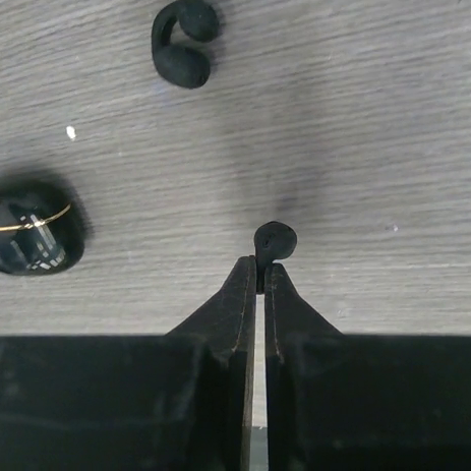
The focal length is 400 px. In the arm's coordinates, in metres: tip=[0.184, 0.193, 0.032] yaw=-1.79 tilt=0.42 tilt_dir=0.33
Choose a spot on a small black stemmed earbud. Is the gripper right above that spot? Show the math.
Small black stemmed earbud: pixel (181, 64)
Going straight down, the gripper lands at: (260, 274)
Error right in the picture ≈ -0.026 m
Error up in the picture ≈ 0.072 m
Picture right, in the arm's axes = (cos(yaw), sin(yaw)) = (cos(-1.79), sin(-1.79)) = (-0.217, -0.976)
Picture up, in the arm's axes = (-sin(yaw), cos(yaw)) = (0.976, -0.217)
Move = error right · picture right + error up · picture up = -0.026 · (-0.217, -0.976) + 0.072 · (0.976, -0.217) = (0.076, 0.010) m
Target = tip + move = (0.184, 0.193) + (0.076, 0.010) = (0.260, 0.203) m
Distance to move = √(0.076² + 0.010²) = 0.077 m
Lined up (within 0.02 m)? 0.077 ≥ 0.02, so no
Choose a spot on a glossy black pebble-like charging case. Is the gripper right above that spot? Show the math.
Glossy black pebble-like charging case: pixel (20, 224)
Going straight down, the gripper lands at: (260, 274)
Error right in the picture ≈ -0.099 m
Error up in the picture ≈ 0.011 m
Picture right, in the arm's axes = (cos(yaw), sin(yaw)) = (cos(-1.79), sin(-1.79)) = (-0.217, -0.976)
Picture up, in the arm's axes = (-sin(yaw), cos(yaw)) = (0.976, -0.217)
Move = error right · picture right + error up · picture up = -0.099 · (-0.217, -0.976) + 0.011 · (0.976, -0.217) = (0.032, 0.094) m
Target = tip + move = (0.184, 0.193) + (0.032, 0.094) = (0.216, 0.287) m
Distance to move = √(0.032² + 0.094²) = 0.099 m
Lined up (within 0.02 m)? 0.099 ≥ 0.02, so no
